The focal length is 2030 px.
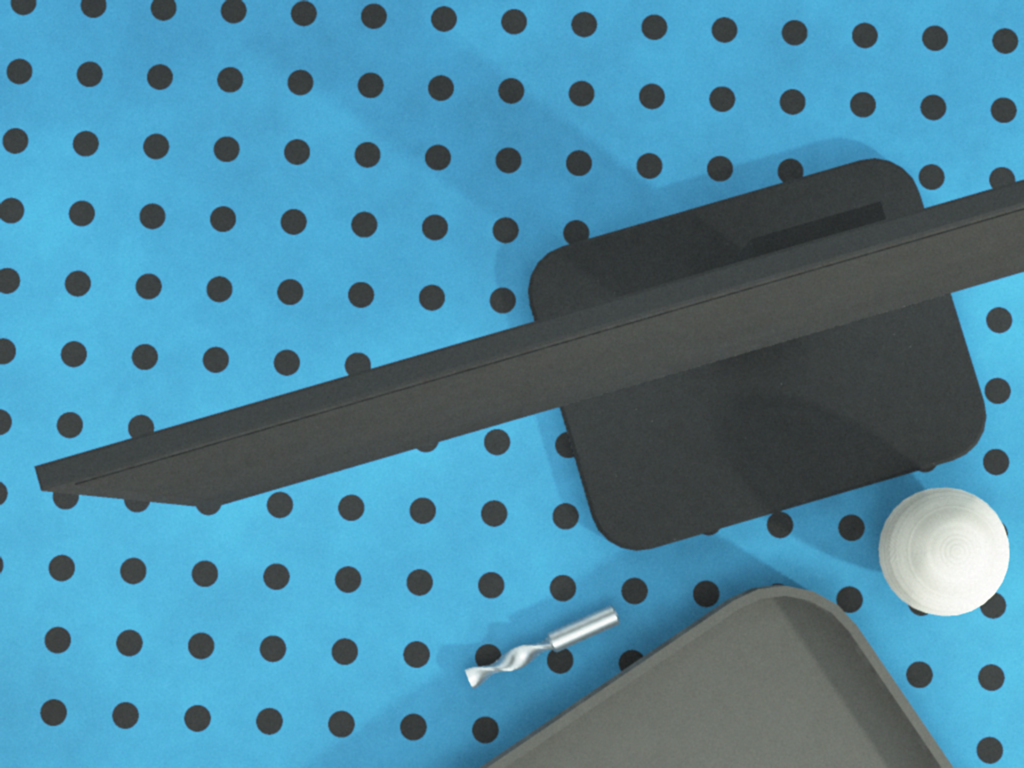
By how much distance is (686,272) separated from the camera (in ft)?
3.59

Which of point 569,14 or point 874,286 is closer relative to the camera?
point 874,286

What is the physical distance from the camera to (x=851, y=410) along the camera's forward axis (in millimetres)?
1088

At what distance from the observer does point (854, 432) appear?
3.565 ft

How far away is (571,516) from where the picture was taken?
1093 millimetres

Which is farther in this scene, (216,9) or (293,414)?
(216,9)

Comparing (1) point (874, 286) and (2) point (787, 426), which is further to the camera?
(2) point (787, 426)

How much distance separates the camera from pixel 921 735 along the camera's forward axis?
3.472 feet

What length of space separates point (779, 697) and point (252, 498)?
11.90 inches

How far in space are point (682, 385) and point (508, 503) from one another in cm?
11.3

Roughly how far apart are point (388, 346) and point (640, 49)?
0.702ft

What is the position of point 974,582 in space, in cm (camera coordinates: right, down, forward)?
(23.5, 10.1, 103.0)

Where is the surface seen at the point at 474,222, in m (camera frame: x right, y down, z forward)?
(-0.020, -0.088, 1.105)

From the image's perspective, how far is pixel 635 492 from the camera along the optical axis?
1084mm

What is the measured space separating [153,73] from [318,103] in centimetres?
9.2

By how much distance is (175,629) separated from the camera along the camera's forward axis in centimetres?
108.9

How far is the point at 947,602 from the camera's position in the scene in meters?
1.04
